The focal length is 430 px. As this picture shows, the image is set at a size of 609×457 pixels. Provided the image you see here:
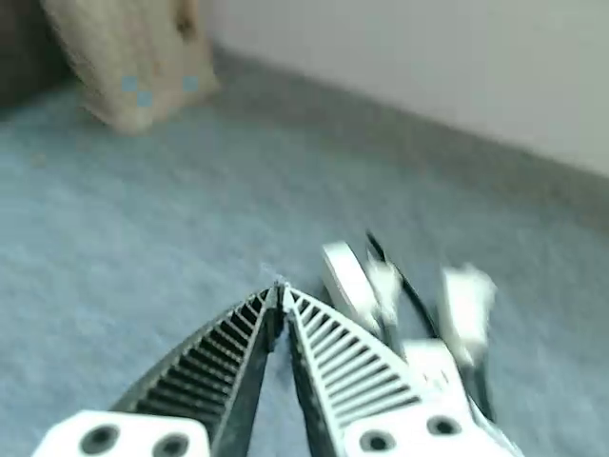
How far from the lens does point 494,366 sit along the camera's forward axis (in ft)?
0.88

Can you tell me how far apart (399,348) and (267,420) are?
8.8 centimetres

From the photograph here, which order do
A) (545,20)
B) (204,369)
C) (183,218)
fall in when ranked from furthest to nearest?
(545,20) → (183,218) → (204,369)

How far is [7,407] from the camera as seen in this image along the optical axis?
0.774ft

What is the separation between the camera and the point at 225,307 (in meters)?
0.28

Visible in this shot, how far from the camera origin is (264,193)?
1.160 ft

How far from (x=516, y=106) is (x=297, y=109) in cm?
22.4

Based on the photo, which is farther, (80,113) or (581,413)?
(80,113)

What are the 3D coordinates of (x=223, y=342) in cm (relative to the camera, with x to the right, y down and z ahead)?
(-2.0, 2.7, 10.4)

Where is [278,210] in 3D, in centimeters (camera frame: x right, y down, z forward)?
(-2.1, -1.6, 34.2)

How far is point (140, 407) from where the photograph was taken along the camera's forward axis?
8.1 centimetres

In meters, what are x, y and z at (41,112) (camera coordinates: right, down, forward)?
(-0.245, -0.110, 0.401)

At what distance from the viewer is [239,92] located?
444 mm

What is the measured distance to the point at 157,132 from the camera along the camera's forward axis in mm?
395

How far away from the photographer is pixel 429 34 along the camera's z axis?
1.423 ft

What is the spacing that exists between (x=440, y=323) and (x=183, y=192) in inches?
8.59

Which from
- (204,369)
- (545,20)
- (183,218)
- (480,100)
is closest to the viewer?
(204,369)

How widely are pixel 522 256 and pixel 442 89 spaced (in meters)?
0.22

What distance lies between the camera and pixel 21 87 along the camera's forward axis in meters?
0.45

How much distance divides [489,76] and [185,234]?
33.8 centimetres

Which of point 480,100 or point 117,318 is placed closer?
point 117,318

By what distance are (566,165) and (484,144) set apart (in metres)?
0.09

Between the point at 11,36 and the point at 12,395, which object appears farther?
the point at 11,36
